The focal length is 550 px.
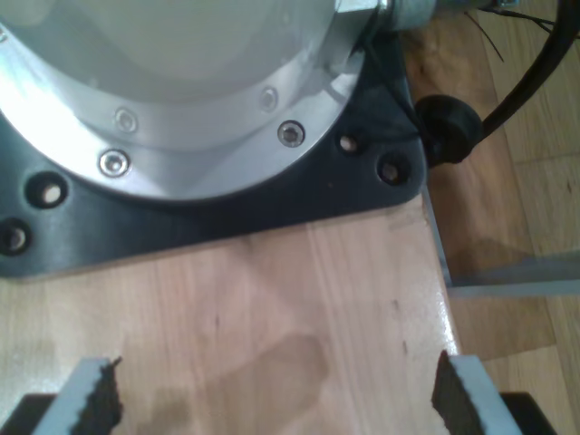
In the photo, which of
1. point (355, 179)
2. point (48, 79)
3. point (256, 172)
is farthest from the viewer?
point (355, 179)

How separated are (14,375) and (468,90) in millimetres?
1062

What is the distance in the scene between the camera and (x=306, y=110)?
146 millimetres

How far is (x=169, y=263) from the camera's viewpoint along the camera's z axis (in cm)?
18.0

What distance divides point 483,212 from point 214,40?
1.039m

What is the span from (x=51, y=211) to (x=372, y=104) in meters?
0.106

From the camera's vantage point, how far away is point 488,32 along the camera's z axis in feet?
3.640

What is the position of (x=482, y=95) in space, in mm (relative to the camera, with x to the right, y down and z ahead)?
(376, -247, 1093)

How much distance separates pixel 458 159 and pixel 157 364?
0.125 meters

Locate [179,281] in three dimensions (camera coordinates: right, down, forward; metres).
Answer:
(-0.036, 0.019, 0.180)

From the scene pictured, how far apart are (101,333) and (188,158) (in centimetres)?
7.2

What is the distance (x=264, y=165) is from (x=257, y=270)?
0.039m

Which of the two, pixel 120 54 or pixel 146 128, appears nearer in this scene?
pixel 120 54

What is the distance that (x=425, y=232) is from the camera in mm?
193

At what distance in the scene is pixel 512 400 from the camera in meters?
0.114

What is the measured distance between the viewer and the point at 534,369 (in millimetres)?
975

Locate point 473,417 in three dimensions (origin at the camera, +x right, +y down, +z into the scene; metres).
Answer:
(0.034, 0.036, 0.103)

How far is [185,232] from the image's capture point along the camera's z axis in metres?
0.162

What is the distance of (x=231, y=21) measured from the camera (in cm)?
7.8

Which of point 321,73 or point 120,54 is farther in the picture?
point 321,73

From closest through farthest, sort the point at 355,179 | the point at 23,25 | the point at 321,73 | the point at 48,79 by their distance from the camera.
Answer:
the point at 23,25
the point at 48,79
the point at 321,73
the point at 355,179

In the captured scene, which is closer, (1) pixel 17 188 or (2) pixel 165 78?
(2) pixel 165 78

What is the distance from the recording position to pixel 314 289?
0.186 meters
